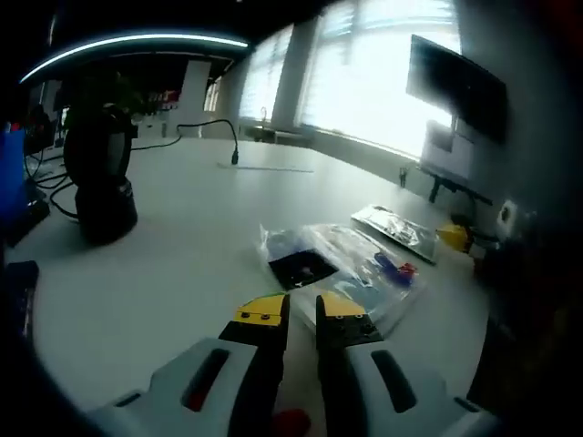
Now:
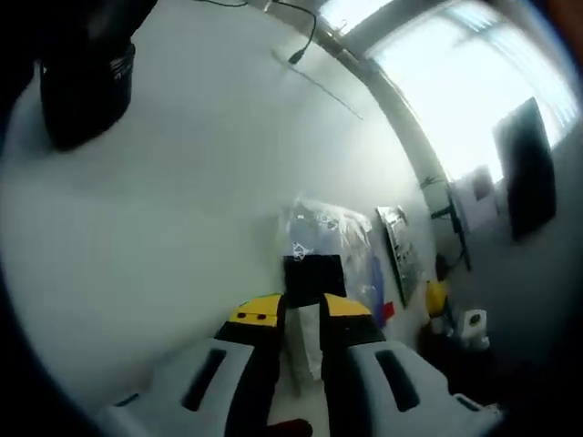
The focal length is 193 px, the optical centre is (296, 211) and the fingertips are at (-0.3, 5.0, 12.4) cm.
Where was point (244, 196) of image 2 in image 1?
[226, 242]
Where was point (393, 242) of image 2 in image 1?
[381, 228]
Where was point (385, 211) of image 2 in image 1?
[360, 213]
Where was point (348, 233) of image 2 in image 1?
[322, 236]
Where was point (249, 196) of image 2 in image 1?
[230, 241]
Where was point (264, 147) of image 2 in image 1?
[234, 215]
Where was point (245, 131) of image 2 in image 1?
[218, 212]
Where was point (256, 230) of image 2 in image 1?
[241, 256]
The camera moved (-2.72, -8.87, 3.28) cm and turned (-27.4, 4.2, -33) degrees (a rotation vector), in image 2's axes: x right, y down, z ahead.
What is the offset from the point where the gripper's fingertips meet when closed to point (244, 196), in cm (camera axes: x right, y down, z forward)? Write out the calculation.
Same point in image 1: (226, 242)
Lens distortion: small
Without the rotation = (226, 242) rotated by (27.4, -4.2, 33) degrees = (225, 97)
Disparity in y = 97 - 196 = -99 px
Pixels from centre = 97 - 211 = -114 px
Depth = (focal length × move down - pixels from centre × move ahead) / disparity = (193 × (-8.87) - (-114) × 3.28) / (-99) = (-1711.91 - (-373.92)) / (-99) = -1337.99 / (-99) = 13.5 cm
Right of the camera = (x - centre x) × depth / focal length = (244 - 296) × 13.5 / 193 = -3.6 cm
Down from the camera = (y - centre y) × depth / focal length = (196 - 211) × 13.5 / 193 = -1.0 cm
Offset = (right, down, depth) - fingertips = (-3.6, -1.0, 13.5) - (-0.3, 5.0, 12.4) = (-3.3, -6.0, 1.1) cm
Between the fingers? no
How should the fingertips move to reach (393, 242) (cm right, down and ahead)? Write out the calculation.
Same point in image 1: (381, 228)
Lens distortion: small
Without the rotation = (381, 228) rotated by (27.4, -4.2, 33) degrees = (370, 179)
Disparity in y = 179 - 242 = -63 px
Pixels from centre = 179 - 211 = -32 px
Depth = (focal length × move down - pixels from centre × move ahead) / disparity = (193 × (-8.87) - (-32) × 3.28) / (-63) = (-1711.91 - (-104.96)) / (-63) = -1606.95 / (-63) = 25.5 cm
Right of the camera ≈ 14.3 cm
Down from the camera ≈ 4.5 cm
Offset = (right, down, depth) - fingertips = (14.3, 4.5, 25.5) - (-0.3, 5.0, 12.4) = (14.6, -0.5, 13.1) cm
Between the fingers? no
